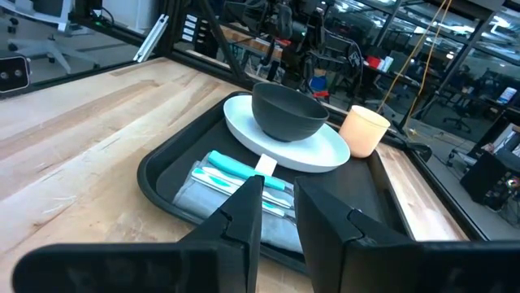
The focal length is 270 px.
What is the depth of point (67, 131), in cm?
33.6
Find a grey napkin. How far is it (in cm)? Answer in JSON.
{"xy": [199, 199], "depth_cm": 28.8}
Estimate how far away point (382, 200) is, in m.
0.442
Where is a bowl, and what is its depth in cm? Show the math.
Location: (291, 116)
Opposite edges: (252, 100), (318, 129)
Size in the image = sqrt((318 - 252)**2 + (129 - 100)**2) = 72 px
Physical size ~ 12.6 cm
Depth = focal length * physical size / size in the image = 270 * 12.6 / 72 = 47.2 cm
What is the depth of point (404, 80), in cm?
392.5
